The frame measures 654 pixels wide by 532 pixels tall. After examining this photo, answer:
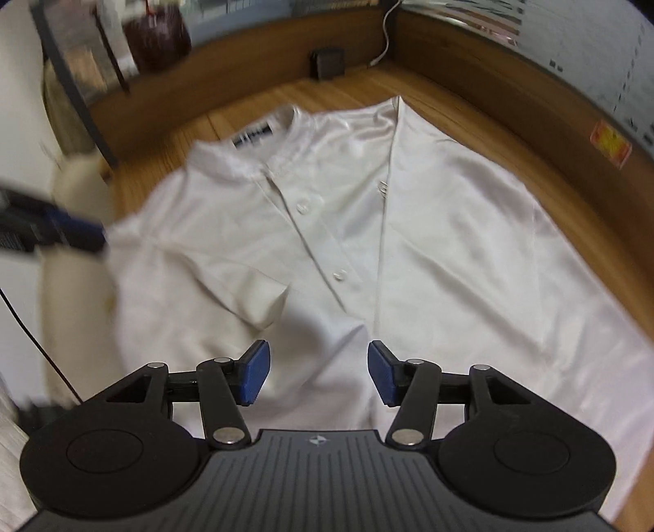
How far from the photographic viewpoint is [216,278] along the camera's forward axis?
0.266 m

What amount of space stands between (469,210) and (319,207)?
0.151 metres

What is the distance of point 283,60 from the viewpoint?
1.396ft

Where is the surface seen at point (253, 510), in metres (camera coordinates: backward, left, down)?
(-0.037, 0.010, 0.037)

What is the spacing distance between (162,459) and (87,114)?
0.491m

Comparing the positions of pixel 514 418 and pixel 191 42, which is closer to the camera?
pixel 514 418

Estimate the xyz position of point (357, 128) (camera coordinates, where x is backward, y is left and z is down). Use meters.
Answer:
(-0.362, -0.053, -0.195)

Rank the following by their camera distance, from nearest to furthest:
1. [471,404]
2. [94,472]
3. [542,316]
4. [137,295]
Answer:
[94,472], [471,404], [542,316], [137,295]

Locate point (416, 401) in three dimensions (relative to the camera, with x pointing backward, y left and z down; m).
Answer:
(-0.070, -0.025, 0.031)

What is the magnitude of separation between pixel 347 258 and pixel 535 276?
0.181 metres

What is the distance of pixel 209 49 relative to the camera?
34.6 cm

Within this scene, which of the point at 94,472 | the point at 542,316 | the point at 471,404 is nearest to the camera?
the point at 94,472

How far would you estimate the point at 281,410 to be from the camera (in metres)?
0.203

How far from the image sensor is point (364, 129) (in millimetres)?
361

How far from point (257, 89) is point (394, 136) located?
0.274 m

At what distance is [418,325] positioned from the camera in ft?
0.735

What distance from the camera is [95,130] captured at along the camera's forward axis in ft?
1.092

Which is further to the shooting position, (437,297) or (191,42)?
(191,42)

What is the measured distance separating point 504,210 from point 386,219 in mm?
131

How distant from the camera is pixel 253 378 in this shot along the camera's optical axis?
3.93 inches

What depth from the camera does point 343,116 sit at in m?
0.369

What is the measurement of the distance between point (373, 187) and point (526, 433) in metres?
0.285
